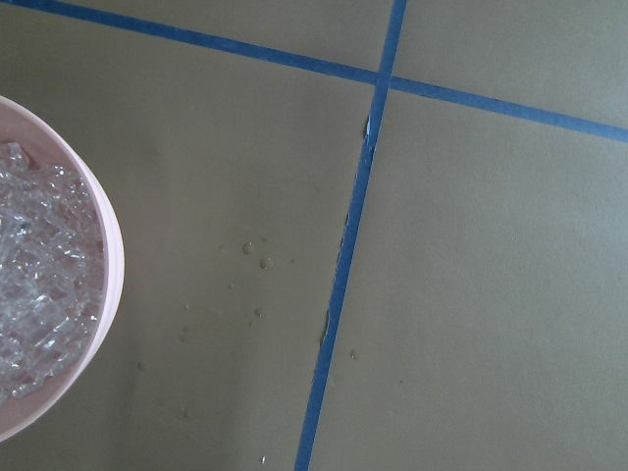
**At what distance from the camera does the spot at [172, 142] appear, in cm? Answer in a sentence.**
The spot at [172, 142] is at a depth of 34 centimetres.

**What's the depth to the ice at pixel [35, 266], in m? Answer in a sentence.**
In this image, the depth of the ice at pixel [35, 266] is roughly 0.29 metres.

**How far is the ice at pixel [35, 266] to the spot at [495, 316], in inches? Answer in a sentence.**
The vector from the ice at pixel [35, 266] to the spot at [495, 316] has a length of 13 inches.

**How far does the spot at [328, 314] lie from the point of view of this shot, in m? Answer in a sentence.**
The spot at [328, 314] is at a depth of 0.34 metres.

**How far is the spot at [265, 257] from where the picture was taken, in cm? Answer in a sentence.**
The depth of the spot at [265, 257] is 34 centimetres.

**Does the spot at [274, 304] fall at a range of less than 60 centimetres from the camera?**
Yes

